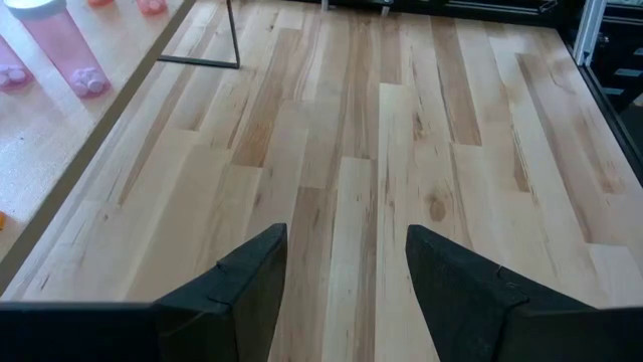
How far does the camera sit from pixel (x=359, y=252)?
32.5 centimeters from the camera.
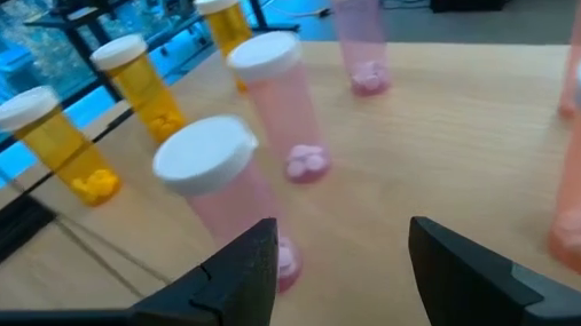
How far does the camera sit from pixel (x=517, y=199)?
12.7 centimeters from the camera.
